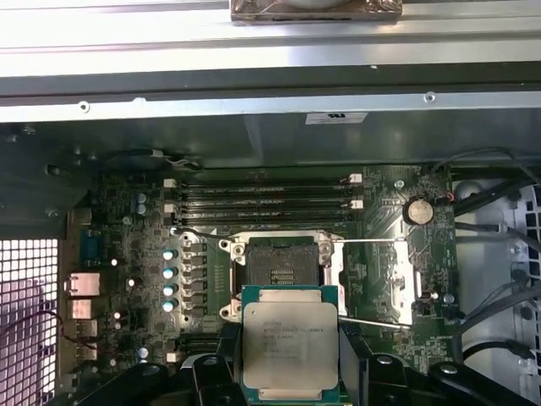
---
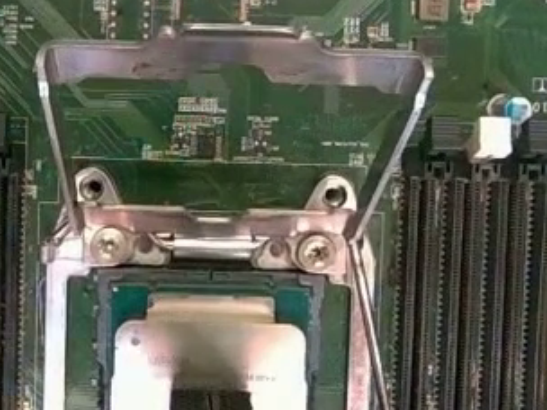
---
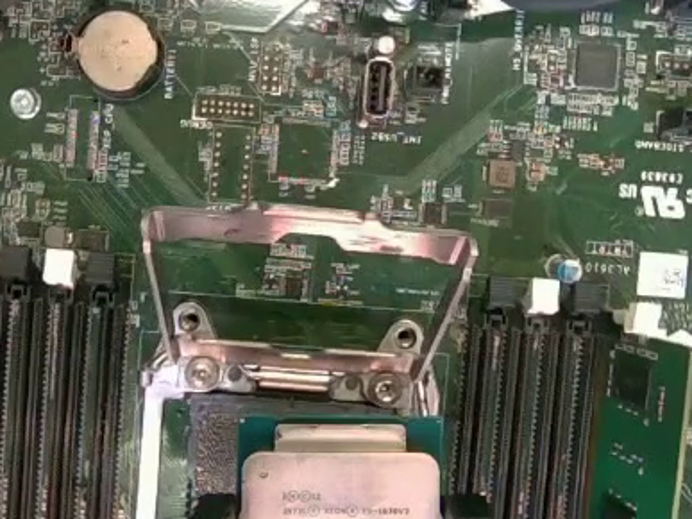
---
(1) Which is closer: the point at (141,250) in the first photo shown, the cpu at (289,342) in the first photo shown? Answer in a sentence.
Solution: That would be the cpu at (289,342) in the first photo shown.
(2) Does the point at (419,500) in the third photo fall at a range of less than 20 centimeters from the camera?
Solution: Yes.
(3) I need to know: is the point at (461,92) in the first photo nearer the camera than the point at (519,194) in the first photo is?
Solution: Yes.
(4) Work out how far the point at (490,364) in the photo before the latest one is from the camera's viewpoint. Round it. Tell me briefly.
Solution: About 18 centimeters.
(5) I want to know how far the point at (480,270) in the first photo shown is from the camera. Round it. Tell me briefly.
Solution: Around 28 centimeters.
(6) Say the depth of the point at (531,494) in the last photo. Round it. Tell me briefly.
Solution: Around 19 centimeters.
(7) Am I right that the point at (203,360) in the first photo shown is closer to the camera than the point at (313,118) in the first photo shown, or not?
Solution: Yes.
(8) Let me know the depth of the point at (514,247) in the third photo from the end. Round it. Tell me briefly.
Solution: 28 centimeters, roughly.
